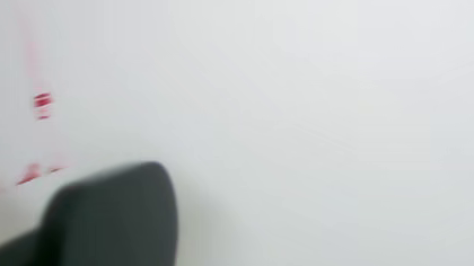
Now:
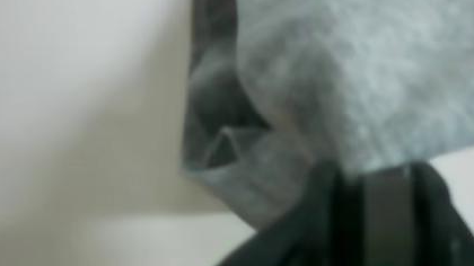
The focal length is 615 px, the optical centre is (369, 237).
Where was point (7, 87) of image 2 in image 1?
out of view
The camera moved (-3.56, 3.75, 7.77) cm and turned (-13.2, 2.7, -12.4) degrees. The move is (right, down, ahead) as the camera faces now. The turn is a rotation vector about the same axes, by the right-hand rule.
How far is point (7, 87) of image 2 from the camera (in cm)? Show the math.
Same point in image 1: out of view, so can't triangulate
Estimated depth: about 22.0 cm
